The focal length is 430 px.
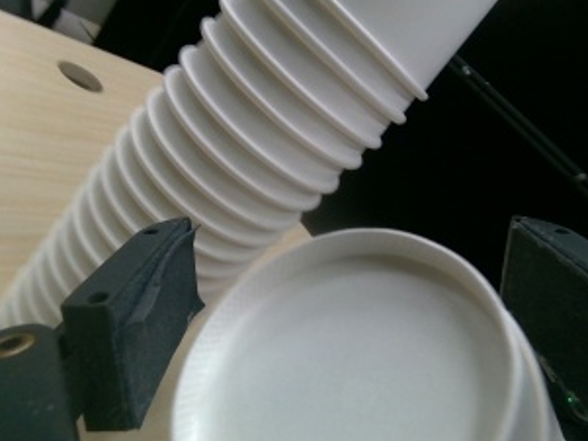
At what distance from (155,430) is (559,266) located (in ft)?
0.817

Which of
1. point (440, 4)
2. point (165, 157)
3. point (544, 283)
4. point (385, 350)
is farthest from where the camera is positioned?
point (165, 157)

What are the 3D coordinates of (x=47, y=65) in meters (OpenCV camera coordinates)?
(-0.257, -0.163, 0.448)

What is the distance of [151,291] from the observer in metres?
0.075

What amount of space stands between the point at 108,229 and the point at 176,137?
52 mm

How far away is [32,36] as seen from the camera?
18.42 inches

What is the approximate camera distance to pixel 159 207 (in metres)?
0.172

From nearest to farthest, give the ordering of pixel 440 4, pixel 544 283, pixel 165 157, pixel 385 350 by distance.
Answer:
pixel 544 283 < pixel 385 350 < pixel 440 4 < pixel 165 157

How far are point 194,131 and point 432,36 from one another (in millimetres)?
94

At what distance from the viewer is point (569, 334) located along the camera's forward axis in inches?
3.14

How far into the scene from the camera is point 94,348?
6.5cm

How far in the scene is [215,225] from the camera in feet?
0.569

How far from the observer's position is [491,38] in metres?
0.987

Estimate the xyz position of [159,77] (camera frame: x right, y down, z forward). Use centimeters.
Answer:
(-20.5, -21.8, 64.7)

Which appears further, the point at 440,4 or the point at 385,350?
the point at 440,4

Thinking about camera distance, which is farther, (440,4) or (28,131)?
(28,131)

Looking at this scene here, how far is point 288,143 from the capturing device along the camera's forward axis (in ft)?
0.524

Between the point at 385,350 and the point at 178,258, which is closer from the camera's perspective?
the point at 178,258

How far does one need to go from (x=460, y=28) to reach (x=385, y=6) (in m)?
0.033

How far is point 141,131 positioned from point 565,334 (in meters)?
0.158

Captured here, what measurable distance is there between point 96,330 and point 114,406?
14mm

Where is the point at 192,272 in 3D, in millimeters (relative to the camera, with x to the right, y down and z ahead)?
(-23, 12, 96)

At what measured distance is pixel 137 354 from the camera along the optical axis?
0.071m
